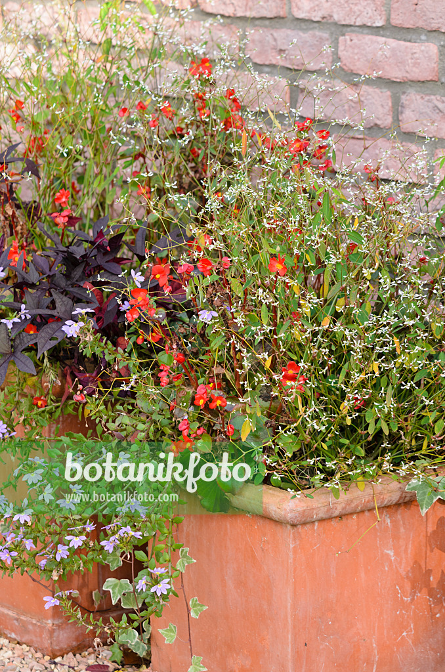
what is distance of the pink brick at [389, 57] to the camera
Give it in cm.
179 cm
